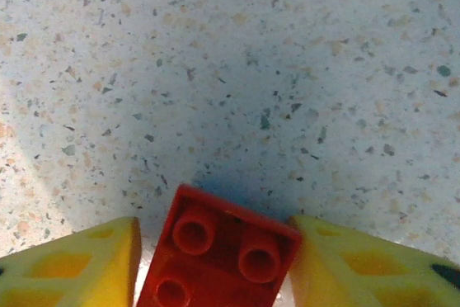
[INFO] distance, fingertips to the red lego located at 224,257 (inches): 0.3
